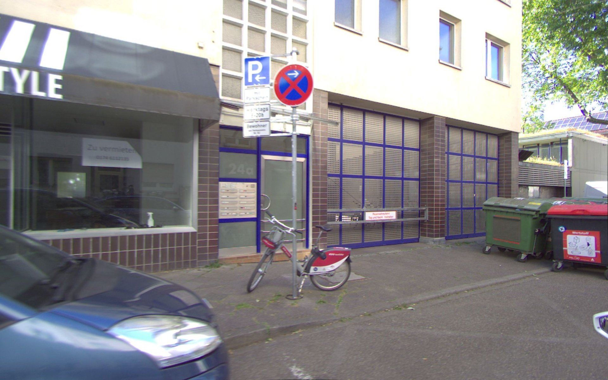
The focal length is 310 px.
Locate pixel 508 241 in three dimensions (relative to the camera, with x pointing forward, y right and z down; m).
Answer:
(7.66, 4.96, 1.16)

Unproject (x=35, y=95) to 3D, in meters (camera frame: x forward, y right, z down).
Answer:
(3.65, -3.17, -1.09)

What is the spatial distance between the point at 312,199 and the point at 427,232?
169 inches

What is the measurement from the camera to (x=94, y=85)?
3916 millimetres

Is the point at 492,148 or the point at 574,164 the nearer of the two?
the point at 492,148

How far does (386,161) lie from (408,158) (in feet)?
3.12

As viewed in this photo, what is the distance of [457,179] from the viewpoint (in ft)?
34.5

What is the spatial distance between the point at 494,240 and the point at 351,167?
4.04 metres

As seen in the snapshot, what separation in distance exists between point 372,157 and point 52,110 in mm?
7976

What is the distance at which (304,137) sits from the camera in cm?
704

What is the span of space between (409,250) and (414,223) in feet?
5.89

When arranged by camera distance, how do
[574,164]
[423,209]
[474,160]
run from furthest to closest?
[574,164] > [474,160] > [423,209]

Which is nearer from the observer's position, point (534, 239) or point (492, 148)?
point (534, 239)

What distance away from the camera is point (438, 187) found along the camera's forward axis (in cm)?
933

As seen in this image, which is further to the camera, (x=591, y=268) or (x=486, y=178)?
(x=486, y=178)

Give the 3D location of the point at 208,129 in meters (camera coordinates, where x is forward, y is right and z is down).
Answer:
(5.83, -1.83, -1.14)

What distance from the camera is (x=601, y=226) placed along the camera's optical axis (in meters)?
6.14

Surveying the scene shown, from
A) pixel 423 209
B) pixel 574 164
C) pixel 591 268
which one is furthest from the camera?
pixel 574 164

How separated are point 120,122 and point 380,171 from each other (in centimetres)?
724

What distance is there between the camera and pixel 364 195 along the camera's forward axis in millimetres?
8561

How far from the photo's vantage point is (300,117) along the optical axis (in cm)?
592

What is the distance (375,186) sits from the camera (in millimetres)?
8733

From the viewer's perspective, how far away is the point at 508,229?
7.64 metres
